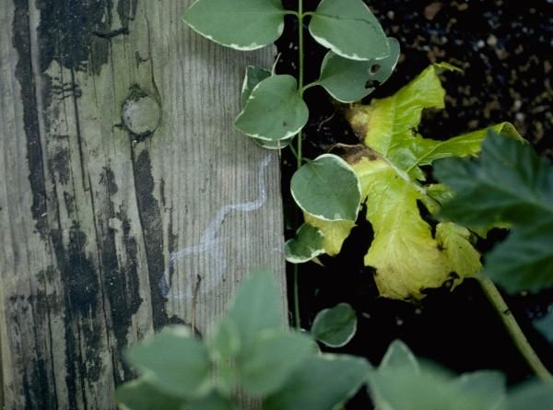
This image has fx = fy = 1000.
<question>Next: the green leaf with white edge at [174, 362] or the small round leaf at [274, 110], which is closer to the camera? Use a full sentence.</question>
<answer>Between the small round leaf at [274, 110] and the green leaf with white edge at [174, 362], the nearer to the camera turns out to be the green leaf with white edge.</answer>
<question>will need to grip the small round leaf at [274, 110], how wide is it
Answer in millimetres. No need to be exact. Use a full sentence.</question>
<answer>The span of the small round leaf at [274, 110] from edge to edge is 31 mm.</answer>
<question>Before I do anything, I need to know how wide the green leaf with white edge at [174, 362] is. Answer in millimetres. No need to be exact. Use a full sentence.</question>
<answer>The true width of the green leaf with white edge at [174, 362] is 30 mm.</answer>
